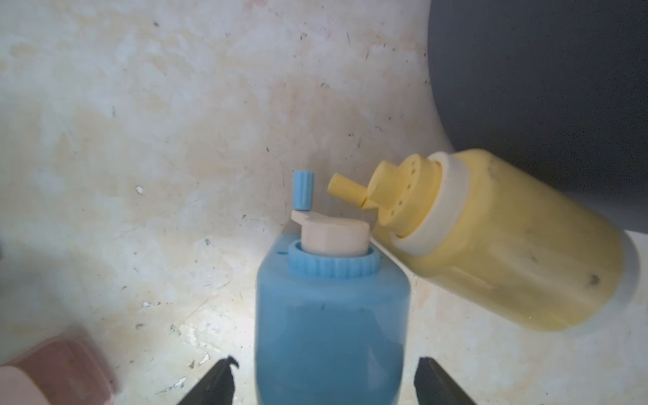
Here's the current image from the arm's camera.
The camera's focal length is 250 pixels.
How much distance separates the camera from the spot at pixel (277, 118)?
Maybe 15.1 cm.
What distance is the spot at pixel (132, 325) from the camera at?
Somewhere near 15.1 cm.
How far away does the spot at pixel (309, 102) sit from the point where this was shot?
Looks like 15.2 cm.
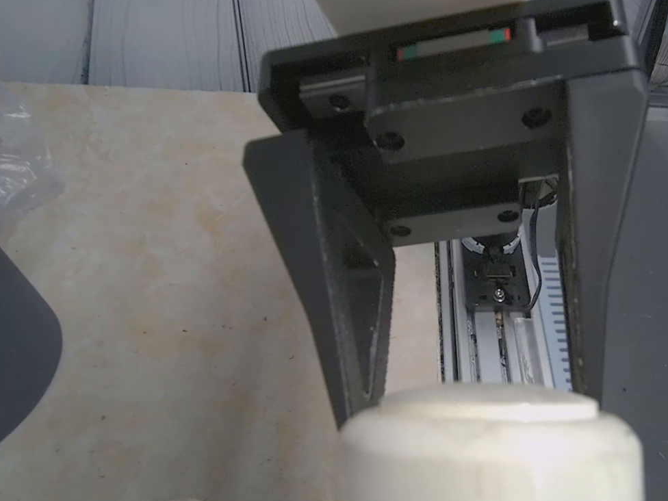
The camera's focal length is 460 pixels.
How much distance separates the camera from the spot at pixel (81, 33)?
Maybe 77.8 cm.
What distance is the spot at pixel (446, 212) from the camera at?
Somewhere near 15.6 cm.
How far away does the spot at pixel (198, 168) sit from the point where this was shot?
Looks like 64.3 cm.
